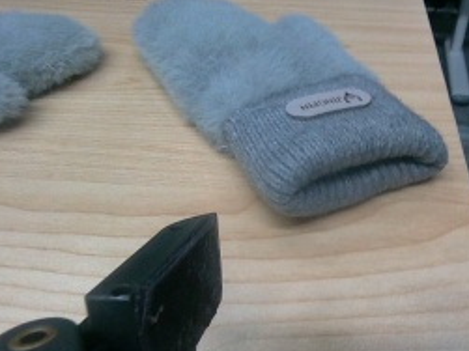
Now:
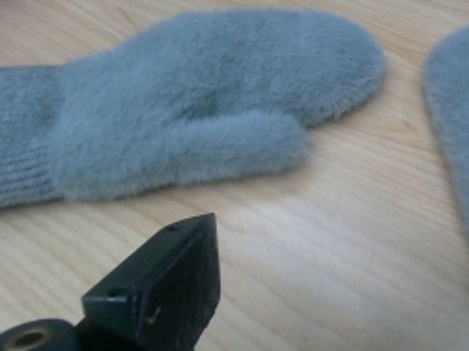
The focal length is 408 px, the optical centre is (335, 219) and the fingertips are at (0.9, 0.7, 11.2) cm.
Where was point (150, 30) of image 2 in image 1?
out of view
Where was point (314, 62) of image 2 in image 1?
[19, 37]
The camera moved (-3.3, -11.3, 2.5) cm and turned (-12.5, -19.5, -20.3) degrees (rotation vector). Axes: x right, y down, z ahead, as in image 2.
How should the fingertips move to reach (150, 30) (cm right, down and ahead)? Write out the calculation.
Match in image 1: out of view, so can't triangulate
Depth by eye ≈ 21.3 cm
Right of the camera ≈ -9.8 cm
Down from the camera ≈ -10.0 cm
Offset = (right, down, depth) - fingertips = (-9.8, -10.0, 21.3) - (0.9, 0.7, 11.2) = (-10.7, -10.7, 10.1) cm
Between the fingers? no
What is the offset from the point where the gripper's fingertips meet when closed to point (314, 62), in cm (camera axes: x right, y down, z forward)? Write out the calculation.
Match in image 1: (19, 37)
Lens distortion: small
Corrected for the turn = (19, 37) rotated by (12.5, 19.5, 20.3) degrees = (260, -119)
Disparity in y = -119 - 62 = -181 px
Pixels from centre = -119 - 219 = -338 px
Depth = (focal length * move down - pixels from centre * move ahead) / disparity = (408 * (-11.3) - (-338) * 2.5) / (-181) = (-4610.4 - (-845)) / (-181) = -3765.4 / (-181) = 20.8 cm
Right of the camera = (x - centre x) * depth / focal length = (314 - 335) * 20.8 / 408 = -1.1 cm
Down from the camera = (y - centre y) * depth / focal length = (62 - 219) * 20.8 / 408 = -8.0 cm
Offset = (right, down, depth) - fingertips = (-1.1, -8.0, 20.8) - (0.9, 0.7, 11.2) = (-2.0, -8.7, 9.6) cm
Between the fingers? no
